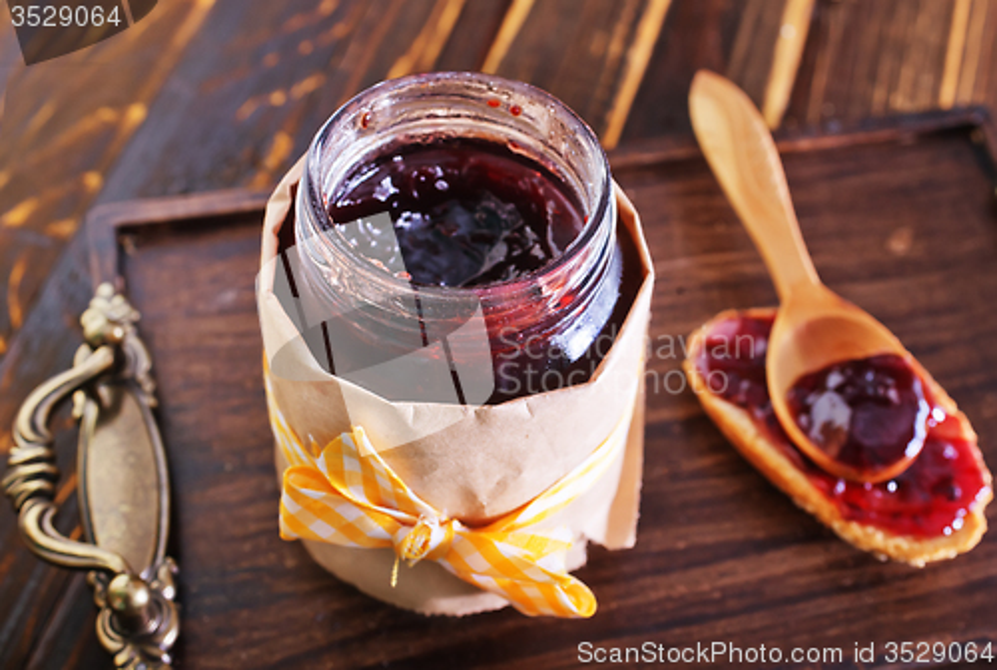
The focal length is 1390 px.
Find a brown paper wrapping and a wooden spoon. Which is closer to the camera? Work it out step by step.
Brown paper wrapping: at (469, 439), depth ~ 28.6 cm
Wooden spoon: at (786, 262), depth ~ 40.1 cm
Depths: 28.6 < 40.1
Answer: brown paper wrapping
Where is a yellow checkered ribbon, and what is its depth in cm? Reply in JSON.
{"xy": [419, 531], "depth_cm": 30.5}
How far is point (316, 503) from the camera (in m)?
0.310
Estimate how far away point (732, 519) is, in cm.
37.3
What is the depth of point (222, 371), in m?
0.388
